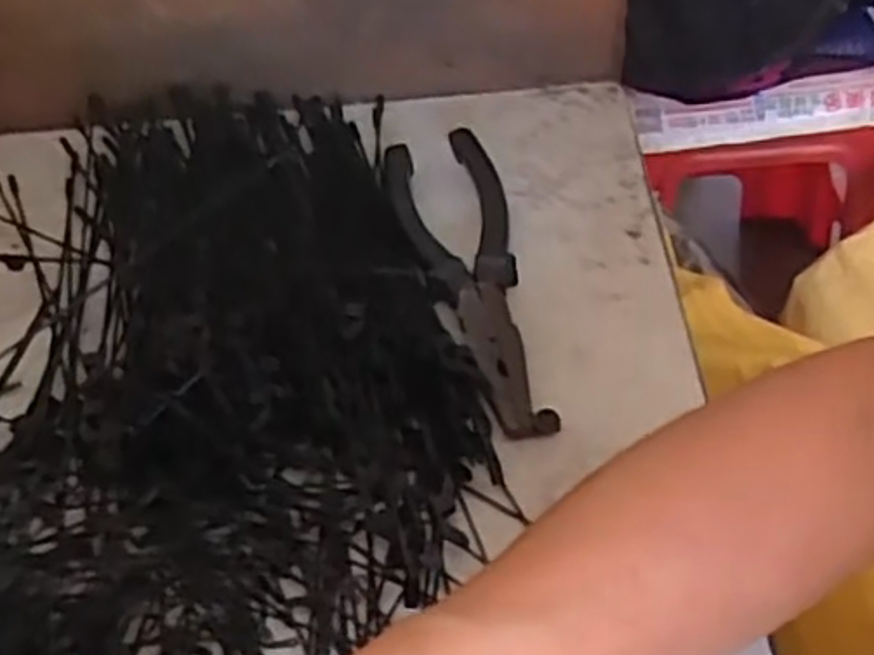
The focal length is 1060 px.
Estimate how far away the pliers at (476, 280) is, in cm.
46.7
